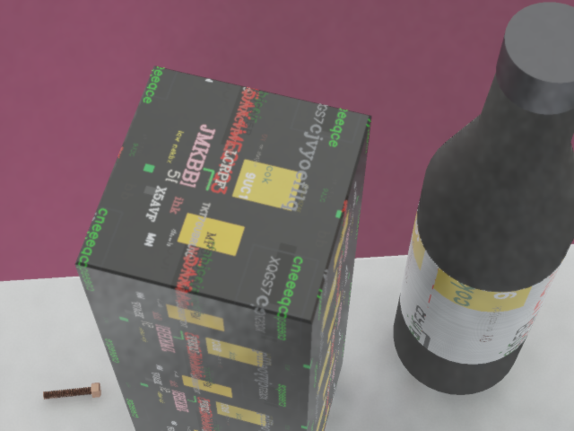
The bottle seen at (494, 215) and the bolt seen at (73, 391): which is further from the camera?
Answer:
bolt
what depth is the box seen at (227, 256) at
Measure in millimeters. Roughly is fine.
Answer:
338
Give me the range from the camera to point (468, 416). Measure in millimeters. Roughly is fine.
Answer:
538
